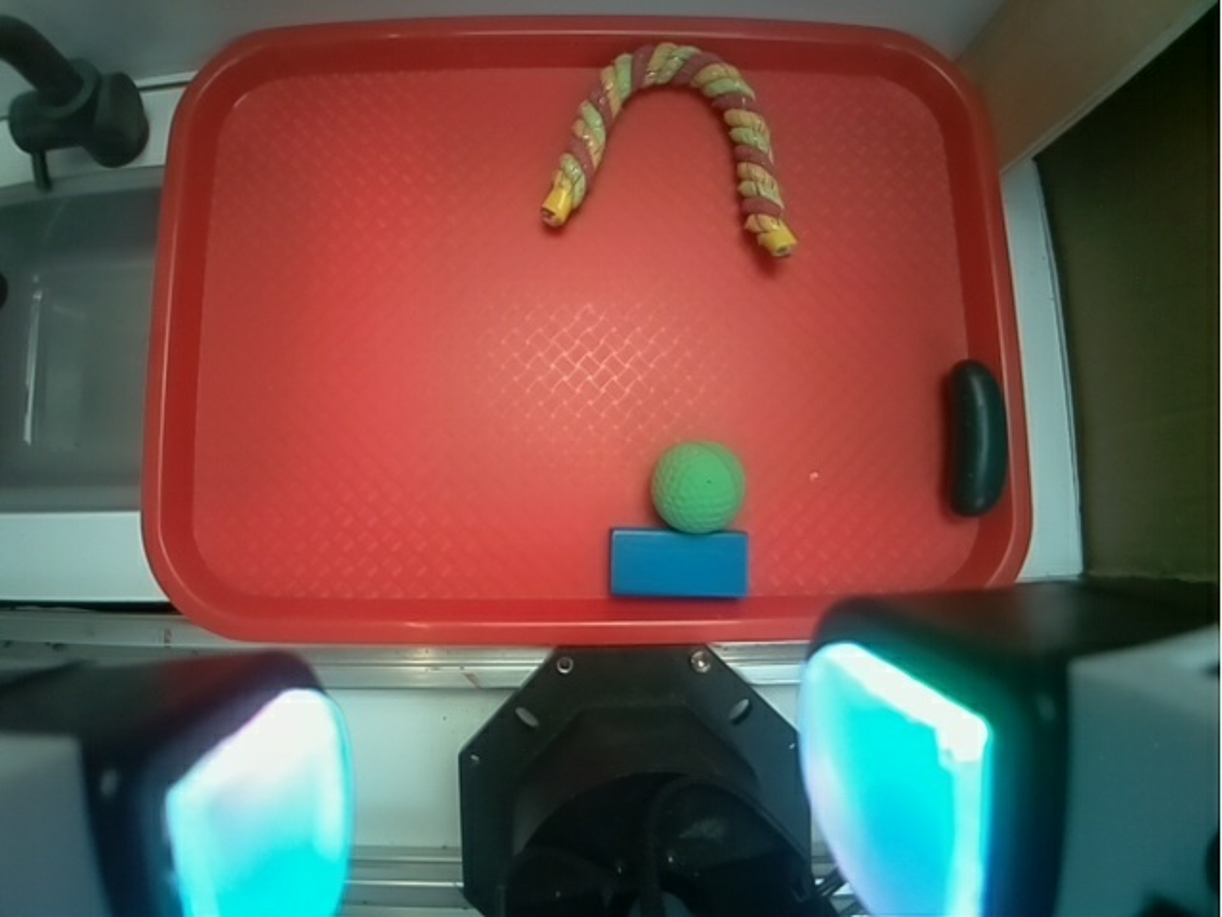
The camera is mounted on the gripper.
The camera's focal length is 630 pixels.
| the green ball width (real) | 4.2 cm |
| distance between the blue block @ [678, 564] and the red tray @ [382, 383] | 16.3 cm |
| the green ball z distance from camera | 27.9 cm |
